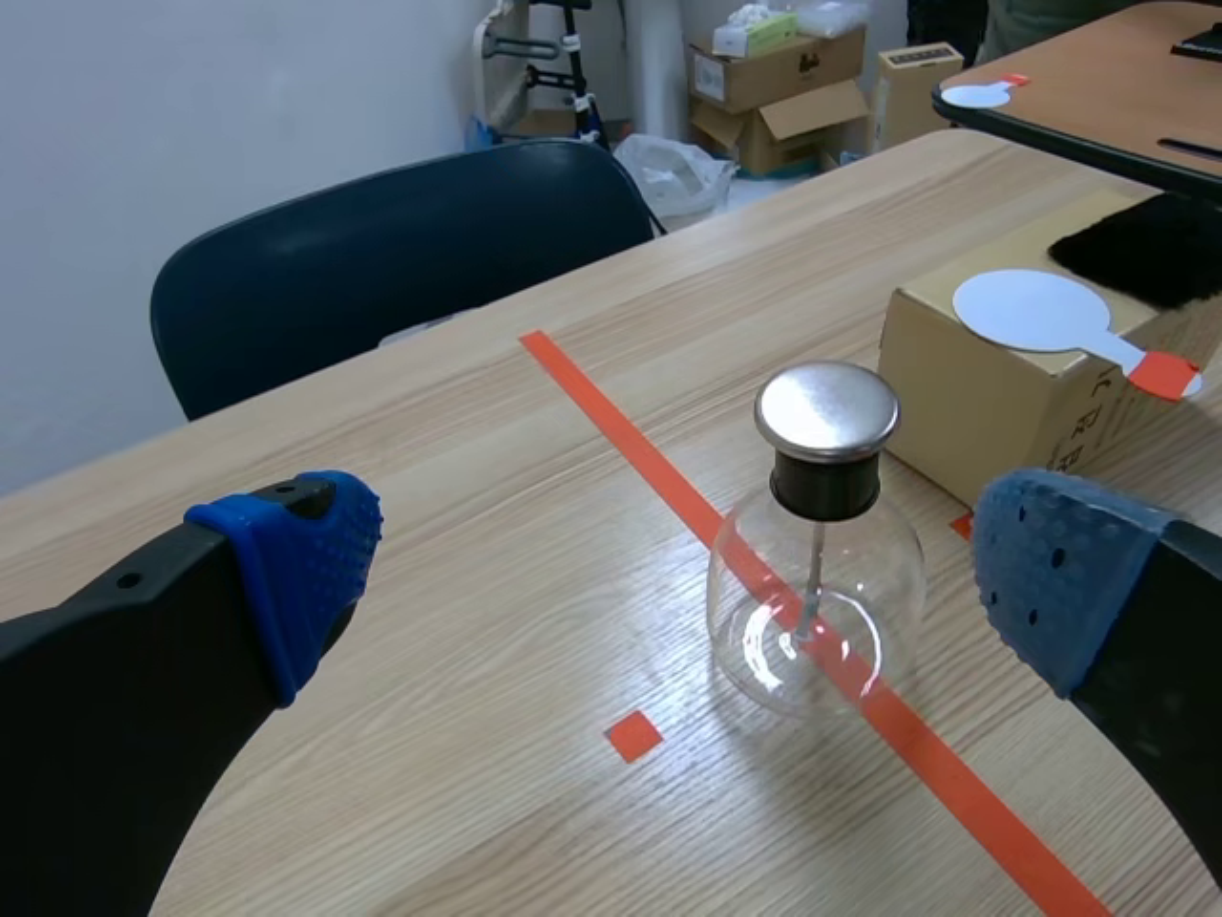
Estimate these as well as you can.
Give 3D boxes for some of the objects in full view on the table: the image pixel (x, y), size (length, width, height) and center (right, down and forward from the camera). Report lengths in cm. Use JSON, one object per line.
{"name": "clear glass bottle", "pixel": [818, 585], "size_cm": [8.2, 6.3, 15.3], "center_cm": [8.2, 4.5, 30.1]}

